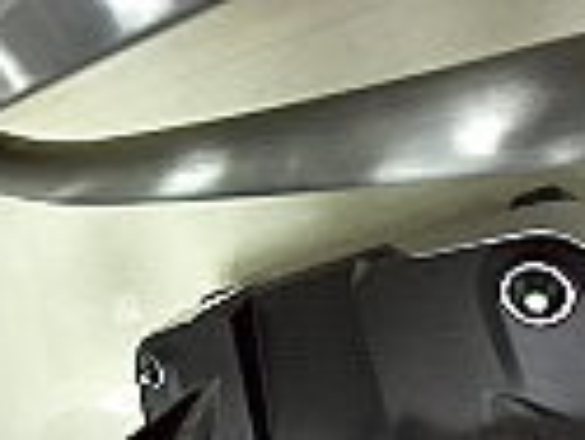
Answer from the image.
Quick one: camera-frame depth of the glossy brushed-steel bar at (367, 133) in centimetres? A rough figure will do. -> 24 cm.
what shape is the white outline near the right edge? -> round, like a ring
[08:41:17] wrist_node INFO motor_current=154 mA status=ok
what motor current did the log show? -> 154 mA
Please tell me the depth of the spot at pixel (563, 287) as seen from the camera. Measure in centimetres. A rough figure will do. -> 37 cm.
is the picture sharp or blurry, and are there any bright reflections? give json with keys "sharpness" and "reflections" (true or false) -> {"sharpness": "blurry", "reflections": true}
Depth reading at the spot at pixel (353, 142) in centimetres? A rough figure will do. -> 25 cm.
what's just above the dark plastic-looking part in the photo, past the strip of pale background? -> a shiny grey metallic band
